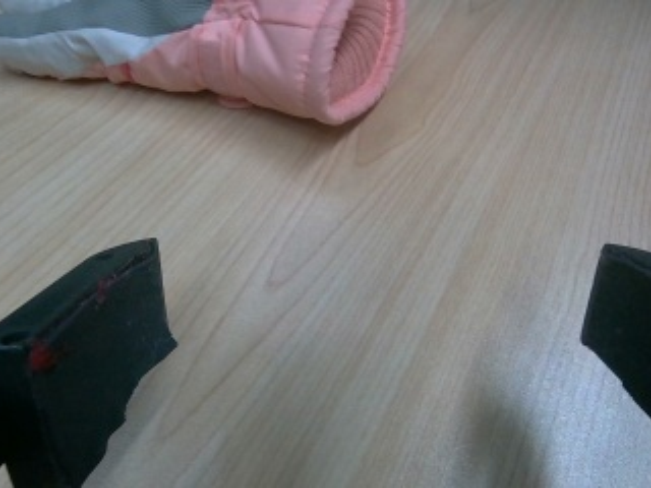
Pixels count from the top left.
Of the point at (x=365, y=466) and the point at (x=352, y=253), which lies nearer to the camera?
The point at (x=365, y=466).
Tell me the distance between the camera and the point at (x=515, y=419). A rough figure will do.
109 millimetres.
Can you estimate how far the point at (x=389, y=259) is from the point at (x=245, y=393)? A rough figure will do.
59 millimetres.
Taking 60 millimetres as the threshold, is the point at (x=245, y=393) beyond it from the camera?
Yes.
